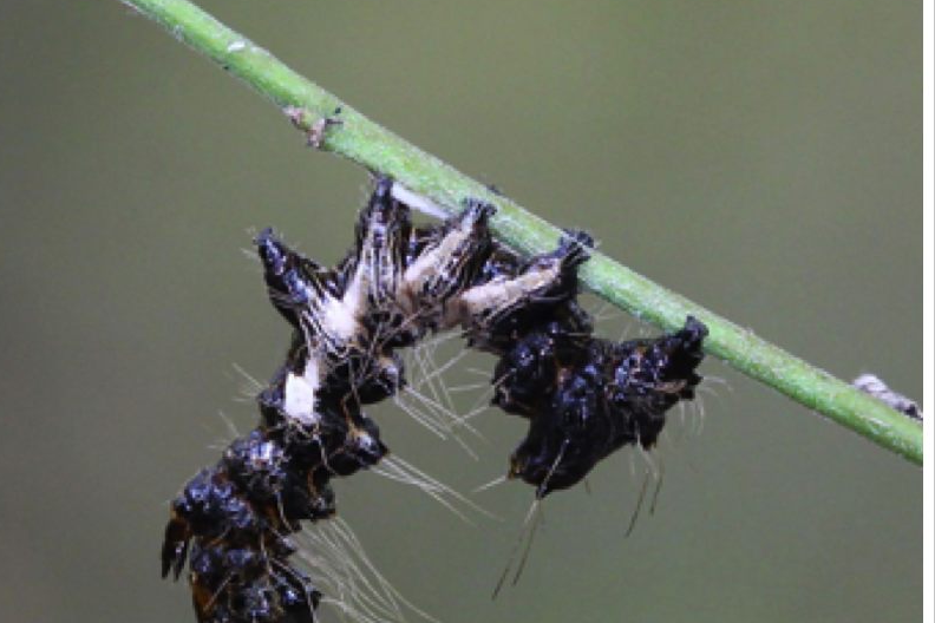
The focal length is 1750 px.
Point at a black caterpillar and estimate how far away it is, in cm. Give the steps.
Position in the image: (370, 371)
Opposite edges: (195, 592), (592, 243)
Apparent span = √((592 - 195)² + (592 - 243)²) = 529 px
Actual span ≈ 1.7 cm
Distance = focal length · actual span / apparent span = 1750 · 1.7 / 529 = 5.6 cm
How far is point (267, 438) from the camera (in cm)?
5.8
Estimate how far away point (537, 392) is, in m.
0.058
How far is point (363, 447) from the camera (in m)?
0.058
